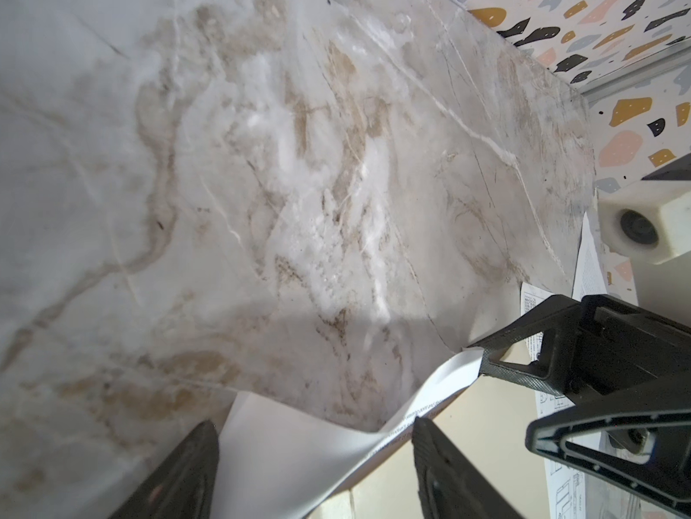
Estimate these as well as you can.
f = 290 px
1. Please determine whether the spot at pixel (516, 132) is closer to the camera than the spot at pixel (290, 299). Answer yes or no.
no
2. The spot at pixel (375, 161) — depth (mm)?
163mm
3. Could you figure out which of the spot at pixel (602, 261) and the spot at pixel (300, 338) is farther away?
the spot at pixel (602, 261)
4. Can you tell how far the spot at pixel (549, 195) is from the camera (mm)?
383mm
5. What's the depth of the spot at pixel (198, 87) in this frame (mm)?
100mm
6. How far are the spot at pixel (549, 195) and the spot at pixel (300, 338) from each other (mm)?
384mm
